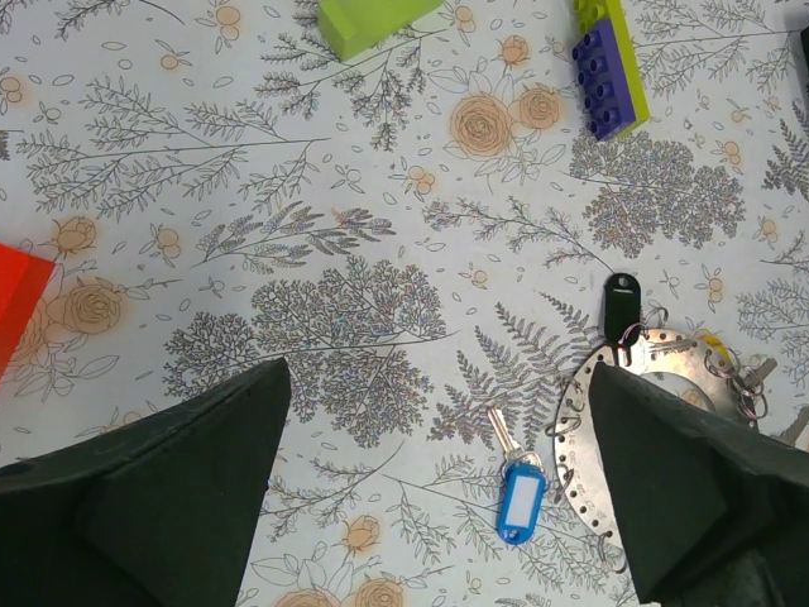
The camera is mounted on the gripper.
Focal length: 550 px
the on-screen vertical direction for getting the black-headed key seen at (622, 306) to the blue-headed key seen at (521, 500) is down
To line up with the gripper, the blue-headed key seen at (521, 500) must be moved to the left in this image.
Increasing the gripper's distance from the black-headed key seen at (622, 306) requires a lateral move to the left.
